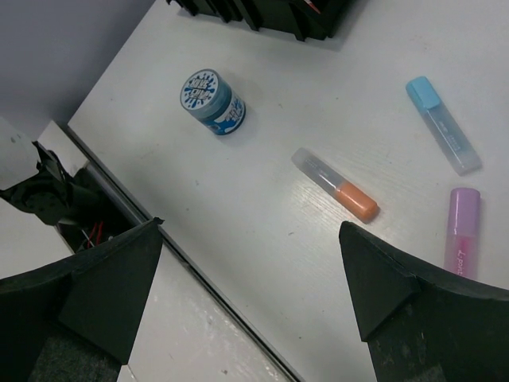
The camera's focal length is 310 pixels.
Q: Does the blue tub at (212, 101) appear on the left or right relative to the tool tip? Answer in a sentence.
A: The blue tub at (212, 101) lies to the gripper's left.
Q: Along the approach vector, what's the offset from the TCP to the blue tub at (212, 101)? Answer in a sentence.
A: The approach depth from the fingertips to the blue tub at (212, 101) is about 25.6 cm.
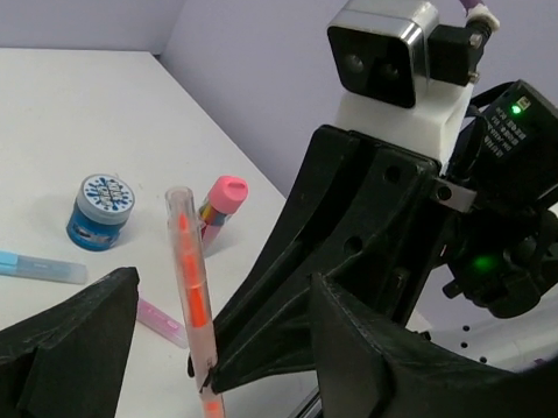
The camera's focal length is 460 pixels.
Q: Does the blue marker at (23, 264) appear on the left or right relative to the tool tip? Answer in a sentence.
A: The blue marker at (23, 264) lies to the gripper's left.
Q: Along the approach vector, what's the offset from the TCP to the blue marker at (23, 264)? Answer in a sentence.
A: The approach depth from the fingertips to the blue marker at (23, 264) is about 19.3 cm.
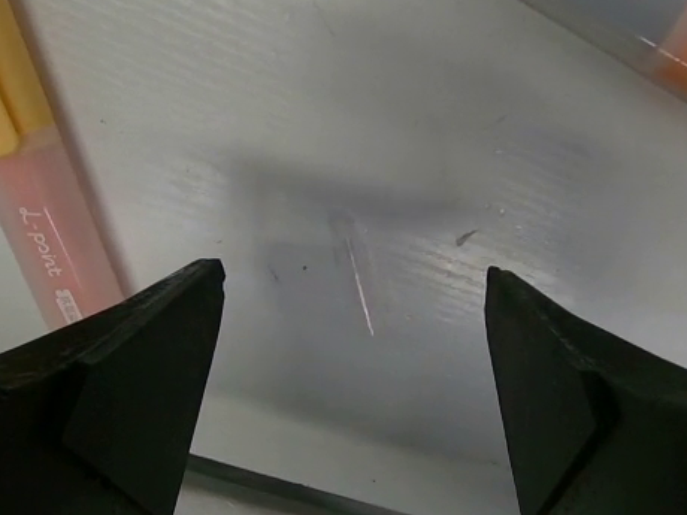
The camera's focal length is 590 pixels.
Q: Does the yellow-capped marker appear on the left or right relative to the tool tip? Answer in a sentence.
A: The yellow-capped marker lies to the gripper's left.
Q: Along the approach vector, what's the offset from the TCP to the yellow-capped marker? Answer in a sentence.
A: The approach depth from the fingertips to the yellow-capped marker is about 2.4 cm.
